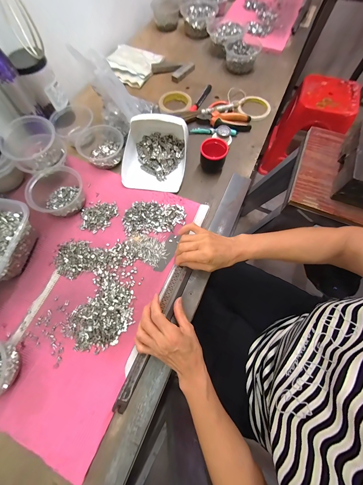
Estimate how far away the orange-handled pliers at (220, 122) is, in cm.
56.7
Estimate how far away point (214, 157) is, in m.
0.47
